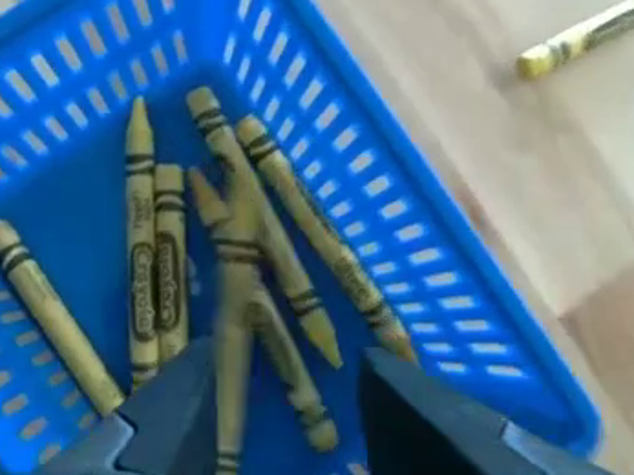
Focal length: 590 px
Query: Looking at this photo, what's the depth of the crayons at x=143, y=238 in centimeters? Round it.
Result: 17 centimetres
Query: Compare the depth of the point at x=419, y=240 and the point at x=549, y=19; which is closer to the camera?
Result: the point at x=419, y=240
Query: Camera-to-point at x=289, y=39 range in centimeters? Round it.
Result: 14 centimetres
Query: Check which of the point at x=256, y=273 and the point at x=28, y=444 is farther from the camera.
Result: the point at x=256, y=273
